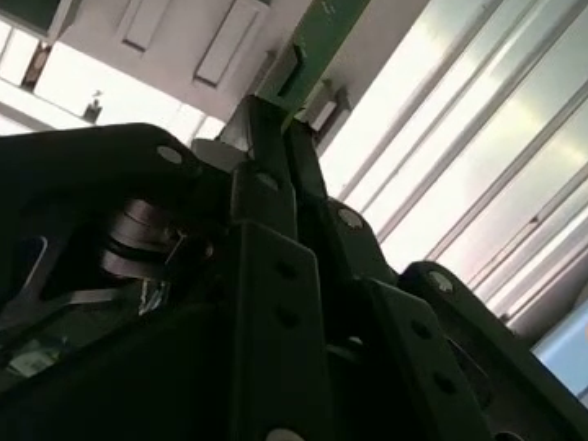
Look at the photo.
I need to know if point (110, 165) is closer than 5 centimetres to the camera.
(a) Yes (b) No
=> (b)
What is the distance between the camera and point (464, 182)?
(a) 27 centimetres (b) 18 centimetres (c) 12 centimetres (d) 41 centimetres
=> (d)
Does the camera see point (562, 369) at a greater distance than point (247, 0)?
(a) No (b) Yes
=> (b)
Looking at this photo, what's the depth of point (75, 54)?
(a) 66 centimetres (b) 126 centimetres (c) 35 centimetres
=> (c)
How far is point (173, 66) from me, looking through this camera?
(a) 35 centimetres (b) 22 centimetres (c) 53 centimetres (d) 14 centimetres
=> (a)
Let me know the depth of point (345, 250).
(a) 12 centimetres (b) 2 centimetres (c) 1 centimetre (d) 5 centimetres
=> (a)
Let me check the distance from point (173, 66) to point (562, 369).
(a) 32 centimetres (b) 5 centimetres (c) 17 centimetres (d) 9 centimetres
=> (a)
